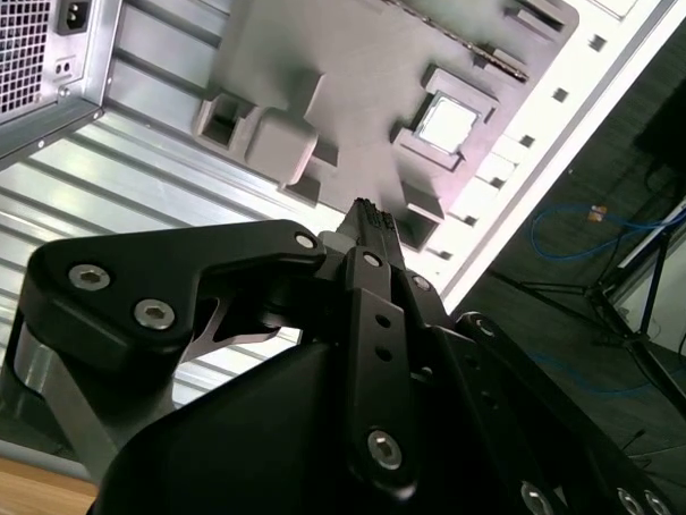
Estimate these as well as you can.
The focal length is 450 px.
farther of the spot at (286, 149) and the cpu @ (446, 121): The cpu @ (446, 121).
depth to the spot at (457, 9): 0.30 m.
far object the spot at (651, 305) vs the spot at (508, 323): The spot at (508, 323).
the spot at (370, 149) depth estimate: 0.36 m.
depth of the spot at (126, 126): 0.36 m.
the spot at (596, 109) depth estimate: 0.34 m.
